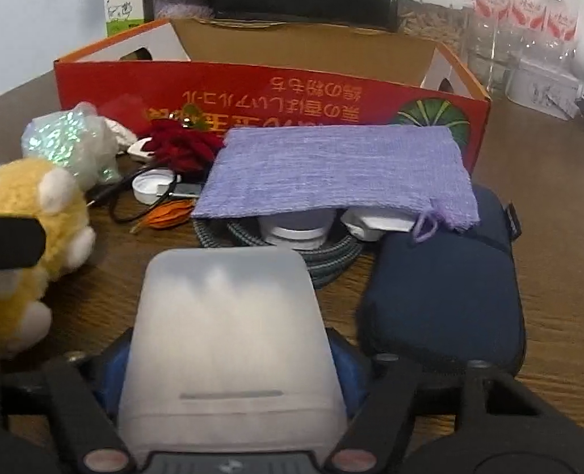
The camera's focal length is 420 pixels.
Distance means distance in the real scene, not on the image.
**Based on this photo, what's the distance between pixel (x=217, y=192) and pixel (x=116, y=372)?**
13.1 cm

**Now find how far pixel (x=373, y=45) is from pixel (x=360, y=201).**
32.7 cm

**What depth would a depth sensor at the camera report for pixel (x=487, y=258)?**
18.1 cm

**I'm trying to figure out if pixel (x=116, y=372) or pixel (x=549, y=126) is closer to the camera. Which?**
Pixel (x=116, y=372)

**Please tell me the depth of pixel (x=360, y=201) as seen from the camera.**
19.6 cm

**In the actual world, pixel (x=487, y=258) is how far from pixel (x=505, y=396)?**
11.3 cm

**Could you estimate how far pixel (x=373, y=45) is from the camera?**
44.5 cm

